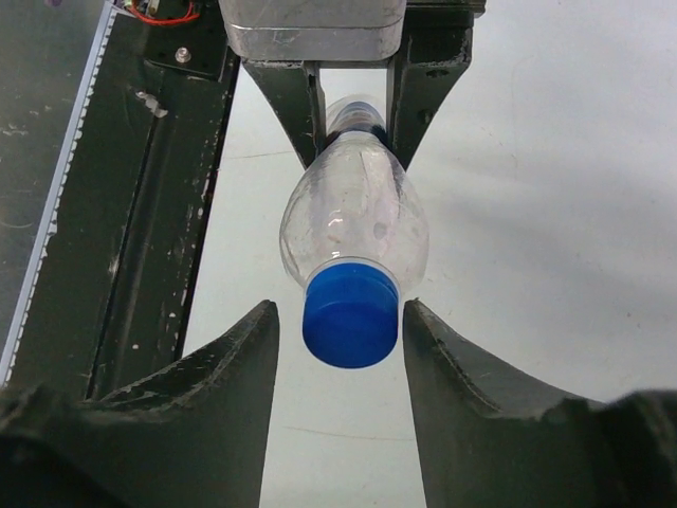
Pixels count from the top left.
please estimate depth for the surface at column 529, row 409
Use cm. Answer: Roughly 6.3 cm.
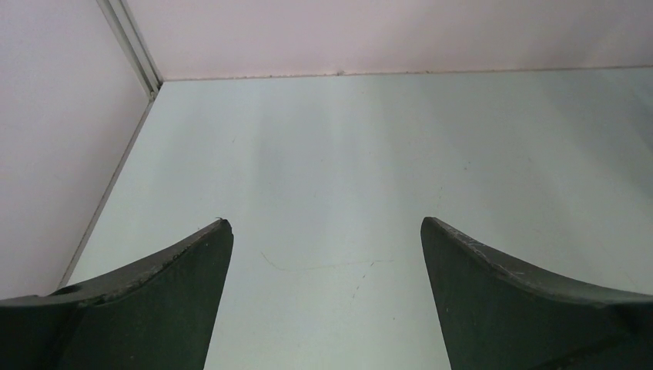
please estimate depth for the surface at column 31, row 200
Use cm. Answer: Roughly 39.9 cm.
